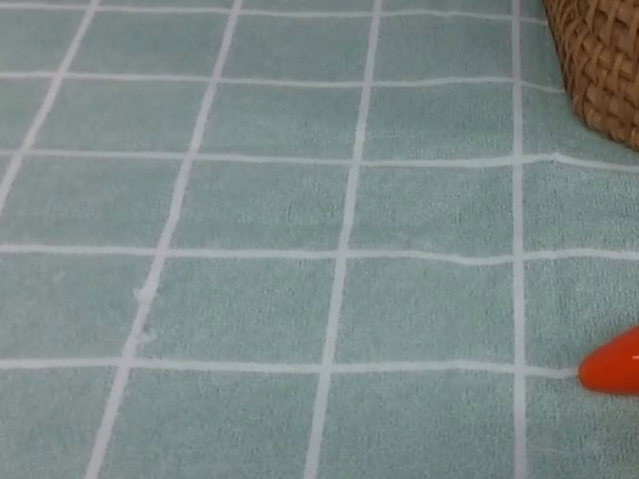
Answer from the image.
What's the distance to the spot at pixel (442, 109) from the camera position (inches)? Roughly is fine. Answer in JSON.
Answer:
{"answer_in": 14}
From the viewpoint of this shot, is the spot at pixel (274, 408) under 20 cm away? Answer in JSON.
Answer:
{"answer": false}
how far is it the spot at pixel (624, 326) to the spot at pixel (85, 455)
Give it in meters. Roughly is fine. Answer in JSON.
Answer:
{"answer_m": 0.13}
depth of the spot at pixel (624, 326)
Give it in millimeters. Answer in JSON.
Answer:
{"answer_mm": 271}
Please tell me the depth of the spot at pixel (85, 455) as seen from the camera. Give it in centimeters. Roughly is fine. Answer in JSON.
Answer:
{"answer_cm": 26}
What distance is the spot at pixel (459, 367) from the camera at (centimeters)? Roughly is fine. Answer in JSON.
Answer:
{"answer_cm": 27}
